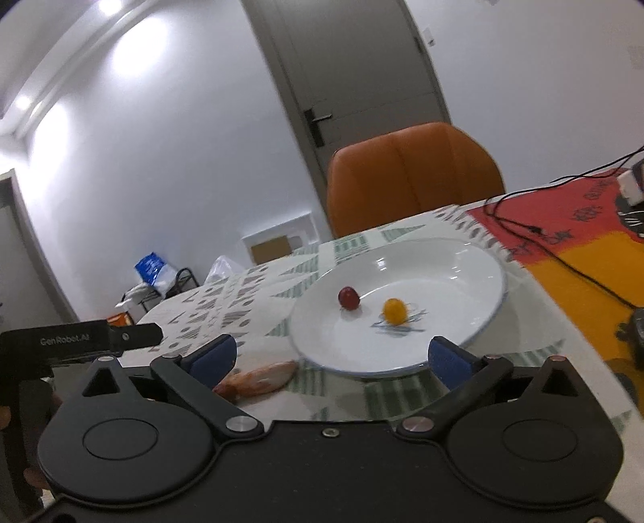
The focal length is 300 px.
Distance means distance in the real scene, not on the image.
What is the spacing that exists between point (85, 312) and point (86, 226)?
2.896 ft

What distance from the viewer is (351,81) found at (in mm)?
1441

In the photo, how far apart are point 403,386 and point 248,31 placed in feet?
6.241

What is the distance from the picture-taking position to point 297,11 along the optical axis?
1.262 meters

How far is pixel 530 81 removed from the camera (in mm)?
674

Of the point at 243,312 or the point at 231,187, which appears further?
the point at 231,187

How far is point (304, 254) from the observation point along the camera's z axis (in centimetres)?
55.2

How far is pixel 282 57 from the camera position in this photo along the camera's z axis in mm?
1385

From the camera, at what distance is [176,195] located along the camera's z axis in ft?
5.647

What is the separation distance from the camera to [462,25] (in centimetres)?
85.5

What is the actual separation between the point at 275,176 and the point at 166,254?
961 millimetres

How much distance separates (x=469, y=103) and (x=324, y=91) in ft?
2.567

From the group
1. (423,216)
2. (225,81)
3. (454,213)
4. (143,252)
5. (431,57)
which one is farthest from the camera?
(143,252)

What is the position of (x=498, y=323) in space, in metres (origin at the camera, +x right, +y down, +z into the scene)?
(0.144, 0.049, 0.226)

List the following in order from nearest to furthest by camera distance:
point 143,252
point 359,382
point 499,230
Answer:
1. point 359,382
2. point 499,230
3. point 143,252

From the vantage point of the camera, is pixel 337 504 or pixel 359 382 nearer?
pixel 337 504

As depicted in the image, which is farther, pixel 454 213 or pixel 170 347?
pixel 454 213

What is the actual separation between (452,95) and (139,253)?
2.275 meters

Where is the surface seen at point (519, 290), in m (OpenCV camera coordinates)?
(0.174, 0.022, 0.237)

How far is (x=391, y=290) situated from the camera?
327 mm

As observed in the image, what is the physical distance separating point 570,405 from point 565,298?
23.3cm

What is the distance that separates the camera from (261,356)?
12.06 inches

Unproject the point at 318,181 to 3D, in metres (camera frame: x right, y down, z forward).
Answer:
(-0.072, -0.485, 1.674)
